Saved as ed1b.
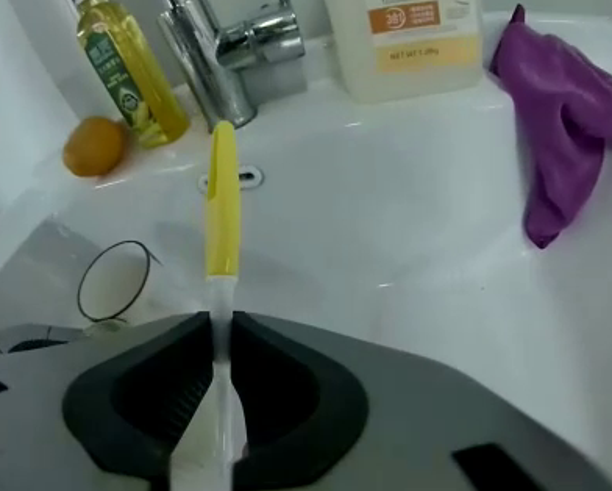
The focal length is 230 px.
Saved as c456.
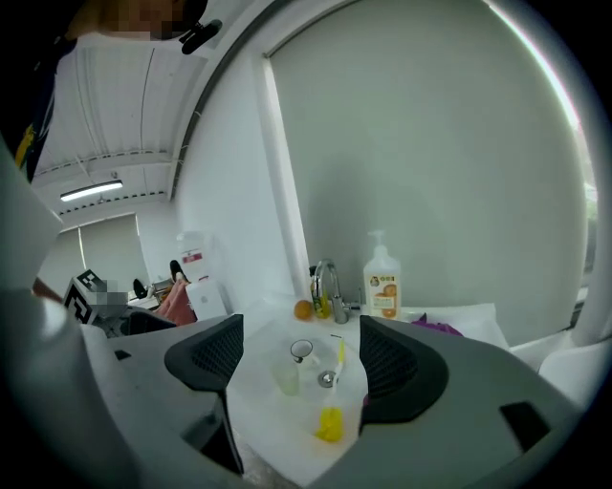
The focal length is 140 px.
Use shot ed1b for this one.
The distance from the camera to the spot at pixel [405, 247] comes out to 7.7 inches.
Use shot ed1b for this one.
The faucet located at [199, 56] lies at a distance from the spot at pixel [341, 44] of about 4.0 inches.
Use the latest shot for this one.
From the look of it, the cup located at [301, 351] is 17.4 inches from the camera.
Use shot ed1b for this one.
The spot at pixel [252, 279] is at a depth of 8.7 inches.
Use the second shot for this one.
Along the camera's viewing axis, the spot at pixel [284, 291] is 28.6 inches out.
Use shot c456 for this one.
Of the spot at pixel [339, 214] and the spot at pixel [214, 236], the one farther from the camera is the spot at pixel [214, 236].
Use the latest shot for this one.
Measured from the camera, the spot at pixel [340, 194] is 20.8 inches away.
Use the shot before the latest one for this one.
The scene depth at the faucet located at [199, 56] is 4.8 inches.
